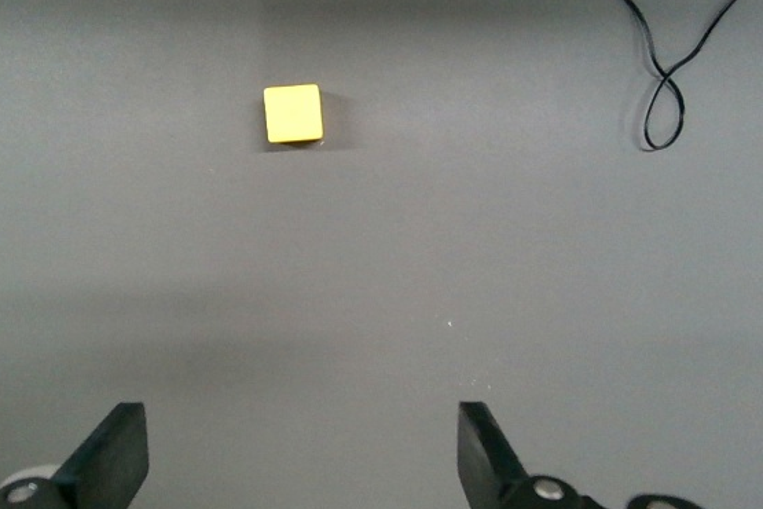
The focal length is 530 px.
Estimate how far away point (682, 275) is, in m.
0.56
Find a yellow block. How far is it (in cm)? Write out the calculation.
Pixel: (293, 114)
Endpoints: (265, 116), (320, 111)
Apparent span = √((320 - 265)² + (116 - 111)²) = 55 px
True span ≈ 5.1 cm
Depth = focal length · true span / apparent span = 530 · 5.1 / 55 = 49.1 cm
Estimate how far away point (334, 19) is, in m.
0.53
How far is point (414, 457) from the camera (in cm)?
59.7
